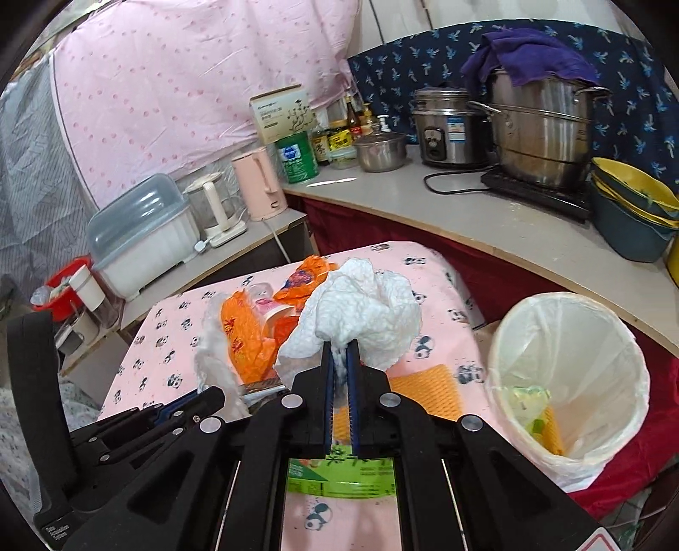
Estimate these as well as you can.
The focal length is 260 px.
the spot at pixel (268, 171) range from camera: 76.8 cm
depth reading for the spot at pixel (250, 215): 89.1 cm
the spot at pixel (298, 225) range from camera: 82.0 cm
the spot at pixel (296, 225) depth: 81.5 cm
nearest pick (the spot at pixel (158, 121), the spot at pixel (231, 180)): the spot at pixel (158, 121)
